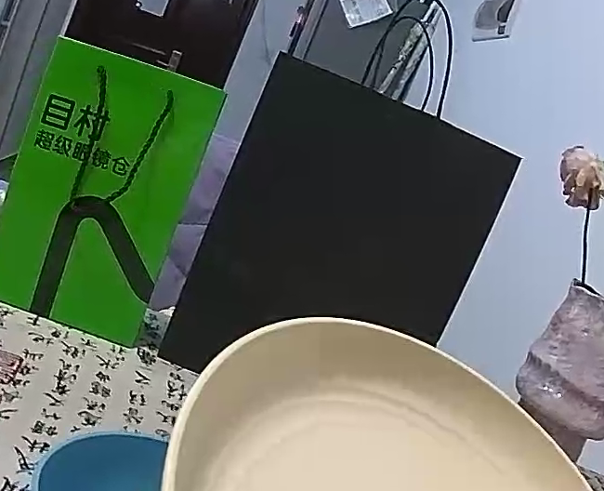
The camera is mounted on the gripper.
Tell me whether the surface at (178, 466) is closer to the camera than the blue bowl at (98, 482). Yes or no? Yes.
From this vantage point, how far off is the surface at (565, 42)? Around 1.901 metres.
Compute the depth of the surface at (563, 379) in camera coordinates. Around 0.752 metres.
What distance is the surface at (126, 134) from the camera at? Around 0.654 metres.
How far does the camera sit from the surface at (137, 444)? Around 0.395 metres.
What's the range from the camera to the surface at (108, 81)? Around 0.642 metres.
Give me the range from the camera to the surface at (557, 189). Around 1.717 metres.
